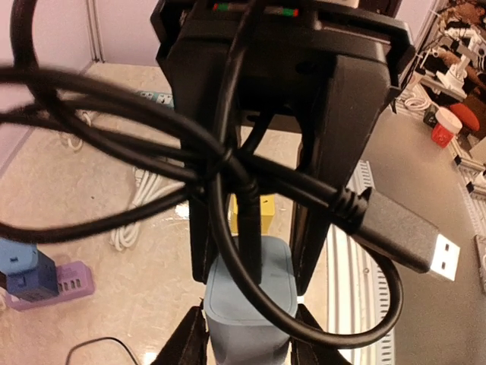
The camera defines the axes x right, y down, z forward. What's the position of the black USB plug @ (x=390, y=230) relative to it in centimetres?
(4.3, 1.4, 7.0)
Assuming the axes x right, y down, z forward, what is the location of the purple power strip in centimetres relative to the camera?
(-25.0, 14.0, 32.6)
